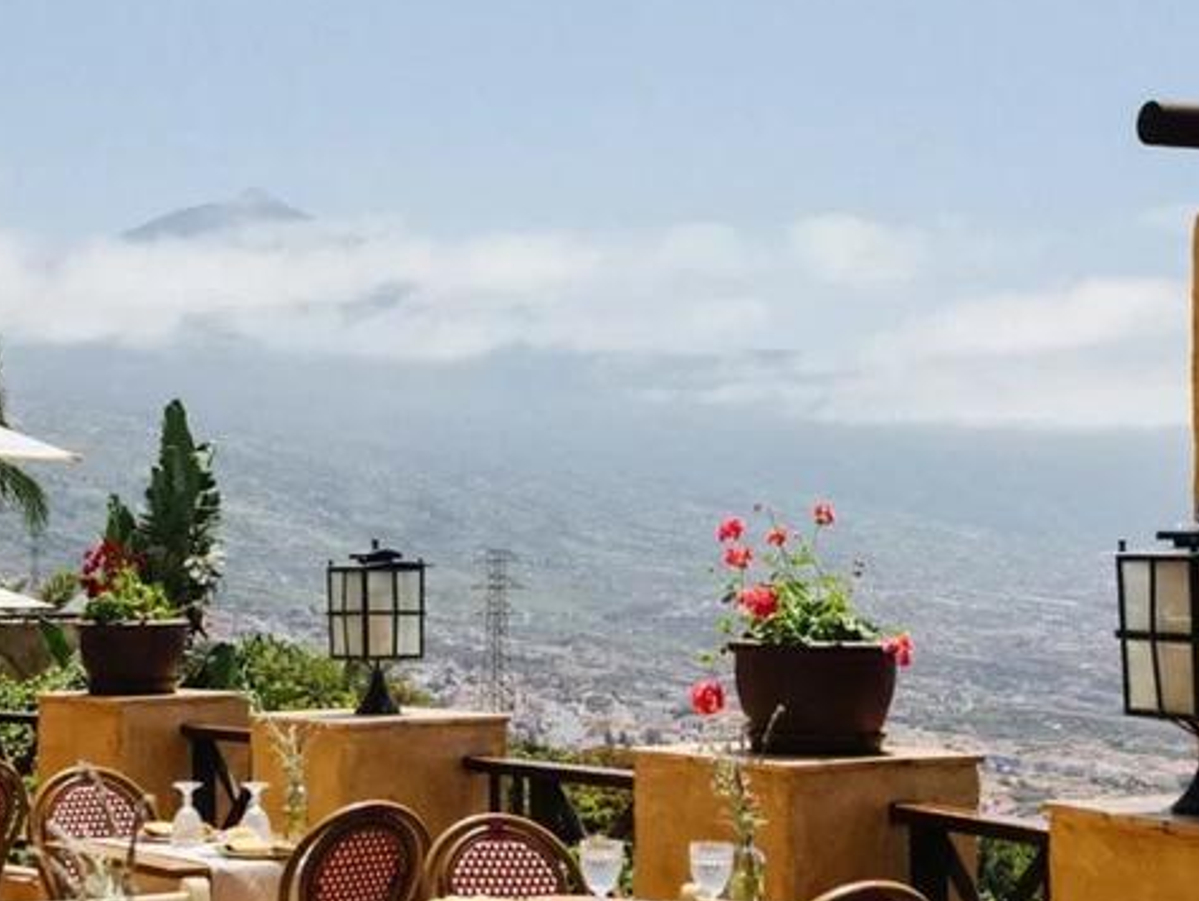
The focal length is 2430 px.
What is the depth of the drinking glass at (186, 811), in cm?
778.1
